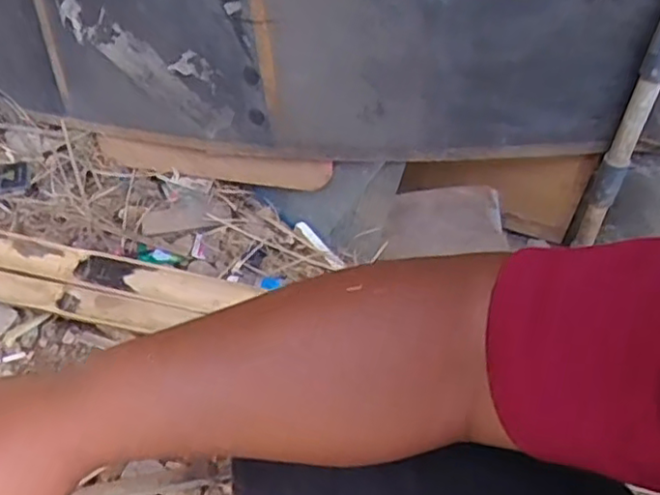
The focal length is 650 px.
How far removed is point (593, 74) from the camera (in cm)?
87.3

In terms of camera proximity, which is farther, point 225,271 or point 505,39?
point 225,271

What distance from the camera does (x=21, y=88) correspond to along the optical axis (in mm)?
1199

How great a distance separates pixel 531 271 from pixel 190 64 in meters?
0.754

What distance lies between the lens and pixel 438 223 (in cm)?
97.5

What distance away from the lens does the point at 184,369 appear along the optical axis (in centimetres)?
33.0

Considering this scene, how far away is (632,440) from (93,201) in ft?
3.140

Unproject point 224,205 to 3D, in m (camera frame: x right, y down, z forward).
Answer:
(-0.173, -0.069, 1.069)

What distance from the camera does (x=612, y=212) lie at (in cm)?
101.9

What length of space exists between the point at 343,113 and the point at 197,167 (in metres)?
0.292

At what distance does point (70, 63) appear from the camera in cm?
109.4

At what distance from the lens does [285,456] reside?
0.348 m

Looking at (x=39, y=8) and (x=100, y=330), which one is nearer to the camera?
(x=100, y=330)

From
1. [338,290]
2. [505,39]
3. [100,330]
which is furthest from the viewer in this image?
[100,330]

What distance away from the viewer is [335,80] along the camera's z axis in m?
0.900

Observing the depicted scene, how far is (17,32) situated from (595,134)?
3.171ft

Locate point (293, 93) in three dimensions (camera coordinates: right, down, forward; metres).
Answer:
(-0.052, -0.219, 0.929)

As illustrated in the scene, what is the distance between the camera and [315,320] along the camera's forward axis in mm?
327

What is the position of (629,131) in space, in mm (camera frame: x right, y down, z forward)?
(419, -163, 914)

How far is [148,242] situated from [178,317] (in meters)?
0.167

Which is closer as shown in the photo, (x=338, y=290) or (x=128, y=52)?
(x=338, y=290)

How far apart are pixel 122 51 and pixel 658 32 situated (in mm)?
756

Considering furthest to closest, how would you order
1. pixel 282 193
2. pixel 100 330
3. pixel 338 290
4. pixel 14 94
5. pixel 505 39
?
1. pixel 14 94
2. pixel 282 193
3. pixel 100 330
4. pixel 505 39
5. pixel 338 290
